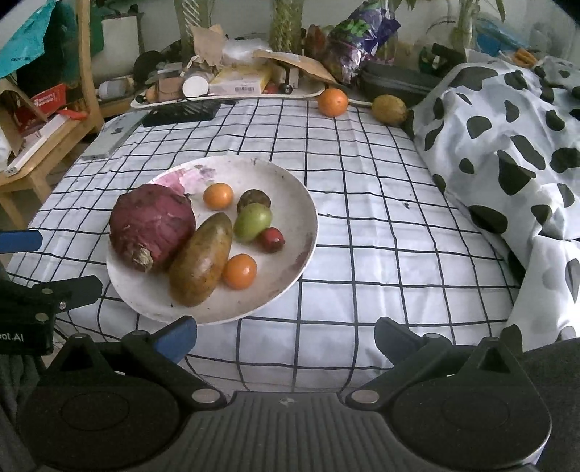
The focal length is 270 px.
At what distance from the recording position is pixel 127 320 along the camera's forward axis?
0.21 meters

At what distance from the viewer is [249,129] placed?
0.40 m

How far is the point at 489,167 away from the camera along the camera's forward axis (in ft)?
0.88

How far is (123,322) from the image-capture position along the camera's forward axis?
0.683ft

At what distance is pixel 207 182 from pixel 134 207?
0.416ft

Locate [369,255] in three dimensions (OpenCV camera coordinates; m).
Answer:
(0.080, 0.002, 0.252)

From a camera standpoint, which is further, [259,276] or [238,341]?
[259,276]

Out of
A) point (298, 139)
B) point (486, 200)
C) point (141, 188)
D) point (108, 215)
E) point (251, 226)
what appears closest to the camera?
point (141, 188)

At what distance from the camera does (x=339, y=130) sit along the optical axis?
0.40m

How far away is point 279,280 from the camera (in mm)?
219

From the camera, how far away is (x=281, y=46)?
1.608ft

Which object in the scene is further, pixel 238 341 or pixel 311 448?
pixel 238 341

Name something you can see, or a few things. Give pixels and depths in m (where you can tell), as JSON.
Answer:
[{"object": "dark grid", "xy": [362, 225], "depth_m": 0.274}, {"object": "cow-spotted blanket", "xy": [508, 138]}]

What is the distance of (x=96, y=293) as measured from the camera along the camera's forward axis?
14.3 cm

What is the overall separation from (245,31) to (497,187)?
42.44 inches

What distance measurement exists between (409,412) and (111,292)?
263mm

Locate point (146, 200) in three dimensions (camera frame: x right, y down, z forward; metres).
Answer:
(-0.108, -0.041, 0.188)

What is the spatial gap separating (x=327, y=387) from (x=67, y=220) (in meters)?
0.37
